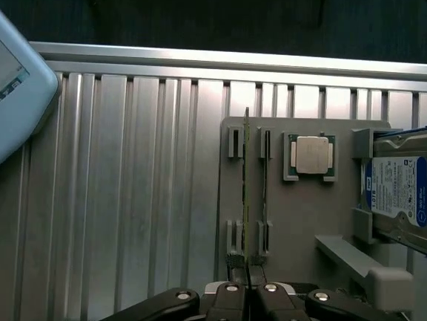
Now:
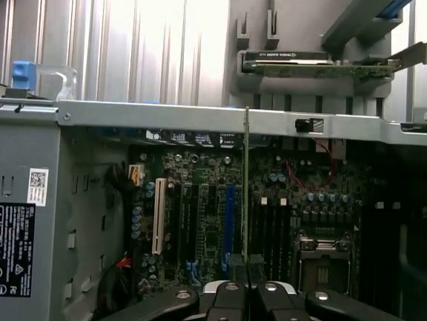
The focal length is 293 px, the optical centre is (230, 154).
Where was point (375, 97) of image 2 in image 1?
hidden
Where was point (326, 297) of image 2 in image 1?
on the gripper
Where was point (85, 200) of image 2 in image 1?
out of view
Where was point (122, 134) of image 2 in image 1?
out of view
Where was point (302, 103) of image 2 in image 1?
hidden
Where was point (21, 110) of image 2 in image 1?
out of view
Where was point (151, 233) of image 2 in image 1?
out of view
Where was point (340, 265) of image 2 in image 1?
out of view
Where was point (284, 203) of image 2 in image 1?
out of view
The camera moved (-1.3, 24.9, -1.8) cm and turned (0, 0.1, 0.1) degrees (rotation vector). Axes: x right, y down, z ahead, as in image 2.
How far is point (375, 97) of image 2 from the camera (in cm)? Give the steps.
In image 1: hidden, so can't triangulate
Depth by eye ~ 37.4 cm
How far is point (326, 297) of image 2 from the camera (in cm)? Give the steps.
In image 1: it moves with the camera, so can't triangulate
Depth by eye ~ 9.1 cm
